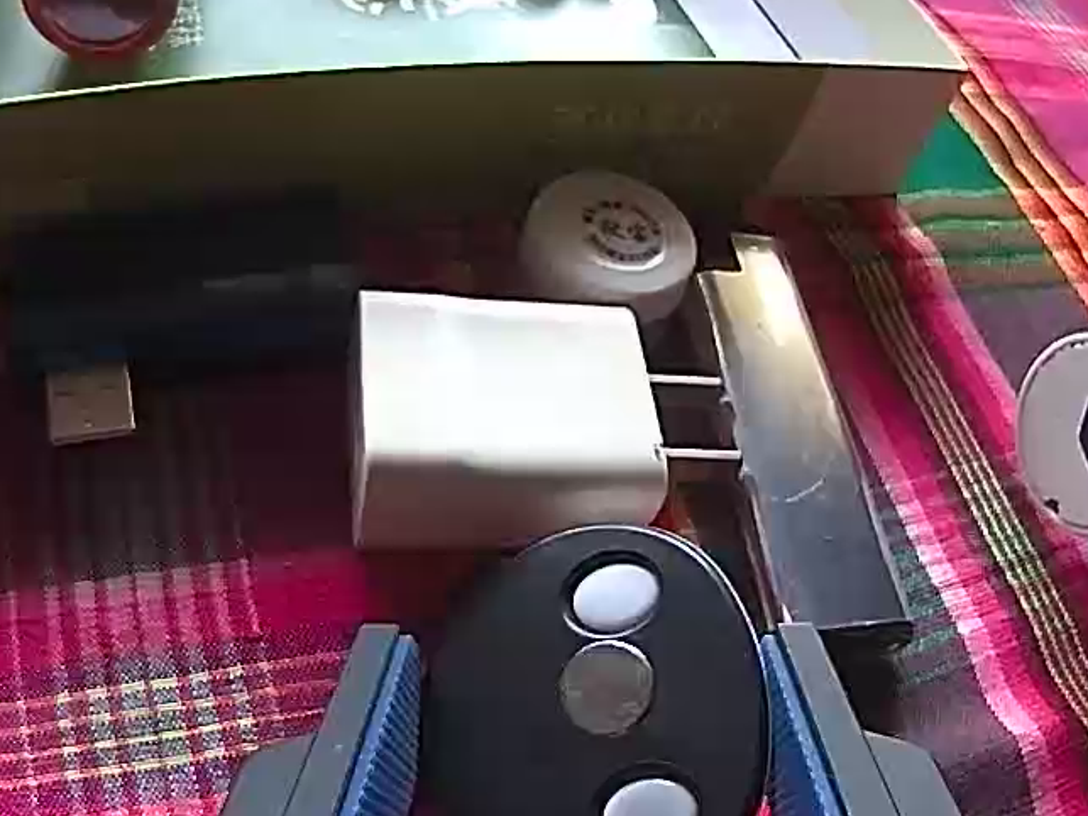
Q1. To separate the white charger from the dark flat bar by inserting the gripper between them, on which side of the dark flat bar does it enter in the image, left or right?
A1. left

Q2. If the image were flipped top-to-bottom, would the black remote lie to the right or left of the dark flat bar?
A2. left

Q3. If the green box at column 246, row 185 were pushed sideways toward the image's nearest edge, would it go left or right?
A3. left

